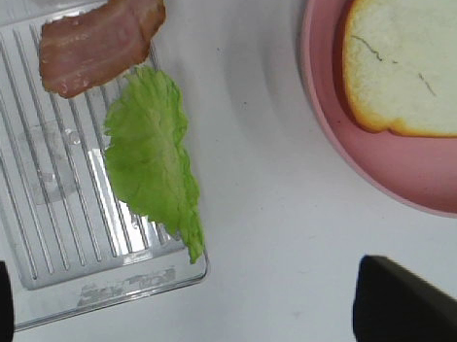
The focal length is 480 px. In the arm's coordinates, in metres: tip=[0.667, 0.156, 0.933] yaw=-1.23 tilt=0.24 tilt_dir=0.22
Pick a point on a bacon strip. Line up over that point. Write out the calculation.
Bacon strip: at (90, 47)
Going straight down, the gripper lands at: (168, 181)
Gap right in the image ≈ -0.050 m
Gap up in the image ≈ 0.084 m
Image right, in the arm's axes = (cos(yaw), sin(yaw)) = (cos(-1.23), sin(-1.23)) = (0.334, -0.942)
Image up, in the arm's axes = (-sin(yaw), cos(yaw)) = (0.942, 0.334)
Move = gap right × image right + gap up × image up = -0.050 × (0.334, -0.942) + 0.084 × (0.942, 0.334) = (0.062, 0.075) m
Goal = tip + move = (0.667, 0.156) + (0.062, 0.075) = (0.729, 0.231) m
Distance to move = √(0.062² + 0.075²) = 0.097 m
Lined up before moving (within 0.02 m)? 0.097 ≥ 0.02, so no
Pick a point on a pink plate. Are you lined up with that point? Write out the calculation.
Pink plate: at (444, 177)
Going straight down, the gripper lands at: (168, 181)
Gap right in the image ≈ 0.182 m
Gap up in the image ≈ 0.003 m
Image right, in the arm's axes = (cos(yaw), sin(yaw)) = (cos(-1.23), sin(-1.23)) = (0.334, -0.942)
Image up, in the arm's axes = (-sin(yaw), cos(yaw)) = (0.942, 0.334)
Move = gap right × image right + gap up × image up = 0.182 × (0.334, -0.942) + 0.003 × (0.942, 0.334) = (0.064, -0.170) m
Goal = tip + move = (0.667, 0.156) + (0.064, -0.170) = (0.731, -0.014) m
Distance to move = √(0.064² + (-0.170)²) = 0.182 m
Lined up (within 0.02 m)? 0.182 ≥ 0.02, so no
